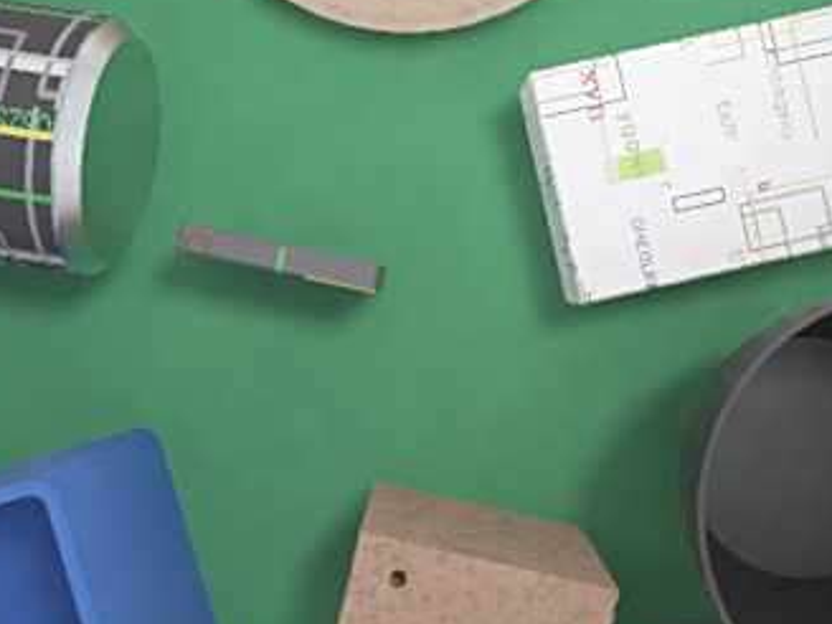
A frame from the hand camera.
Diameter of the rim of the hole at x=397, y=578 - 0.4 cm
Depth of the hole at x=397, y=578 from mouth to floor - 0.7 cm
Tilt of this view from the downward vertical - 2°
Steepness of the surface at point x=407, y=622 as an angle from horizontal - 0°
